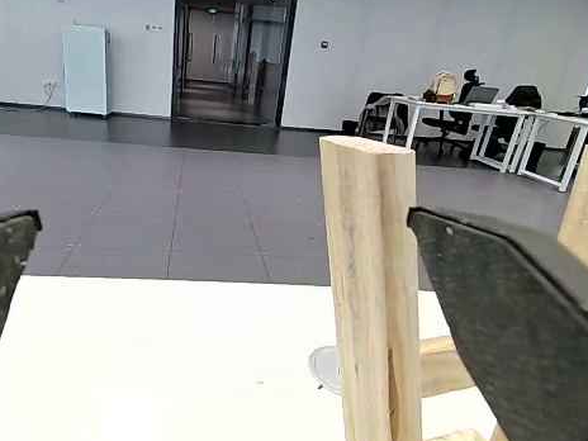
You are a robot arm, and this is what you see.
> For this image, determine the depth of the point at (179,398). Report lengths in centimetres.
about 30.5 cm
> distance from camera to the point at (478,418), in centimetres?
about 35.5 cm
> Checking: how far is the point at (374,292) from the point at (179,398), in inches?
about 9.0 in
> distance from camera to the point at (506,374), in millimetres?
about 72 mm
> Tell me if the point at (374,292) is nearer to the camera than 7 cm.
no
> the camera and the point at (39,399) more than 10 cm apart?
yes
